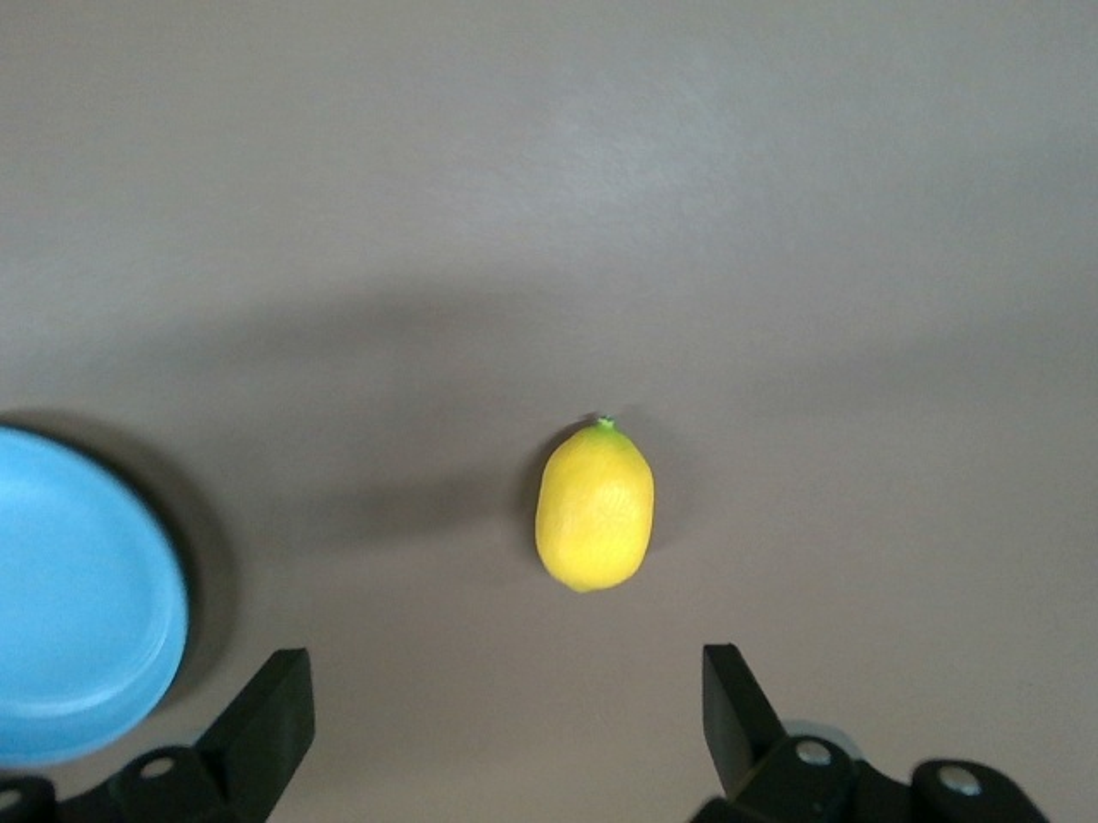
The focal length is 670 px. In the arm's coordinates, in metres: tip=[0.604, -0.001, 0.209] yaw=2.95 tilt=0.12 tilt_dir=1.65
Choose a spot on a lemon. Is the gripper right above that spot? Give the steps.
Lemon: pixel (592, 530)
Where the gripper would land: (517, 428)
Gap right in the image ≈ 0.037 m
Gap up in the image ≈ -0.039 m
Image right, in the arm's axes = (cos(yaw), sin(yaw)) = (cos(2.95), sin(2.95)) = (-0.982, 0.190)
Image up, in the arm's axes = (-sin(yaw), cos(yaw)) = (-0.190, -0.982)
Move = gap right * image right + gap up * image up = 0.037 * (-0.982, 0.190) + (-0.039) * (-0.190, -0.982) = (-0.029, 0.045) m
Goal = tip + move = (0.604, -0.001) + (-0.029, 0.045) = (0.575, 0.044) m
Length of the move = sqrt((-0.029)^2 + 0.045^2) = 0.054 m
Lined up (within 0.02 m)? 0.054 >= 0.02, so no
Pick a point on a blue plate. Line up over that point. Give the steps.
Blue plate: pixel (93, 590)
Where the gripper would land: (517, 428)
Gap right in the image ≈ -0.246 m
Gap up in the image ≈ -0.086 m
Image right, in the arm's axes = (cos(yaw), sin(yaw)) = (cos(2.95), sin(2.95)) = (-0.982, 0.190)
Image up, in the arm's axes = (-sin(yaw), cos(yaw)) = (-0.190, -0.982)
Move = gap right * image right + gap up * image up = -0.246 * (-0.982, 0.190) + (-0.086) * (-0.190, -0.982) = (0.258, 0.038) m
Goal = tip + move = (0.604, -0.001) + (0.258, 0.038) = (0.862, 0.037) m
Length of the move = sqrt(0.258^2 + 0.038^2) = 0.261 m
Already lined up (within 0.02 m)? 0.261 >= 0.02, so no
